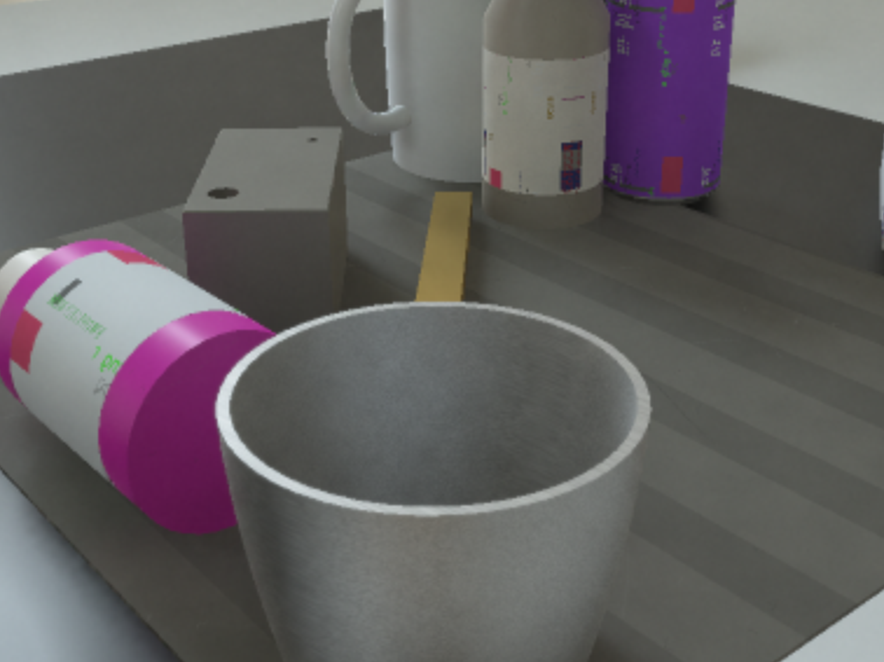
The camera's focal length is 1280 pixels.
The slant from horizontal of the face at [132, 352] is 35°.
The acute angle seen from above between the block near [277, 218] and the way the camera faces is 1°.
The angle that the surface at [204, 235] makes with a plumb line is 0°.
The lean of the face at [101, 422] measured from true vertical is 15°.
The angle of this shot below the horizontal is 26°.
